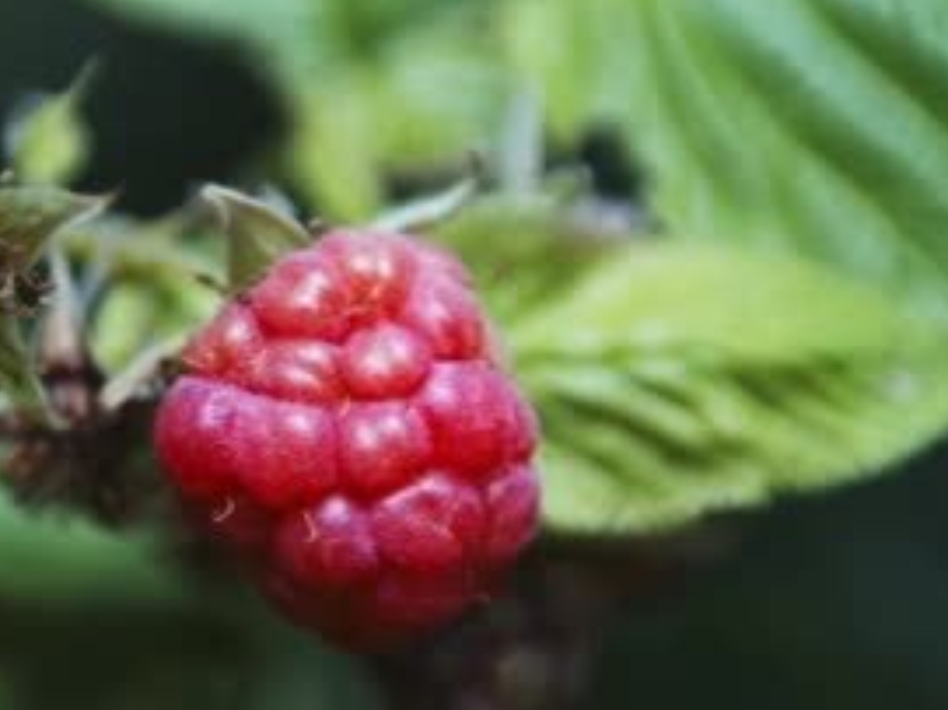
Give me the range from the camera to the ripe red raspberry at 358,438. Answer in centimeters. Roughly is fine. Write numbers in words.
sixteen centimetres
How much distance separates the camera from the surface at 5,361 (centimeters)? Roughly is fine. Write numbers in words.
seventeen centimetres
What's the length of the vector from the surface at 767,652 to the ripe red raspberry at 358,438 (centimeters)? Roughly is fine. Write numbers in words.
eight centimetres
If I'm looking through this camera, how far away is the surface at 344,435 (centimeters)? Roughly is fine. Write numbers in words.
sixteen centimetres
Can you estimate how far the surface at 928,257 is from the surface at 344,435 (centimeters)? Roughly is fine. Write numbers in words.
four centimetres
